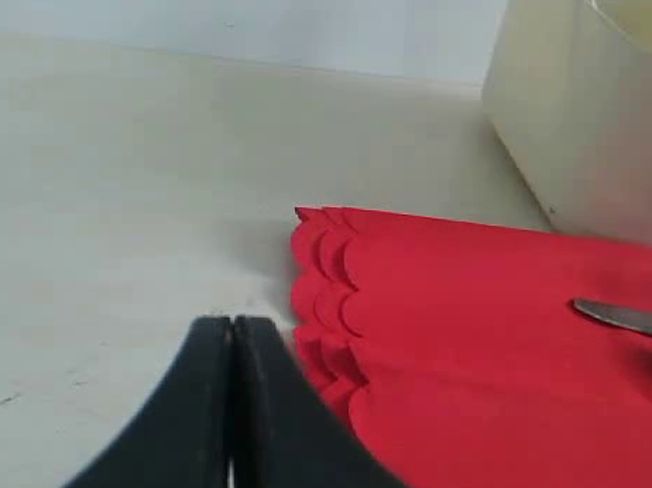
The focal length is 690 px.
The forward distance from the fingertips along the approach axis to the red cloth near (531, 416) is 16.6 cm.
To be aimed dead at the red cloth, I should move in my camera view down.
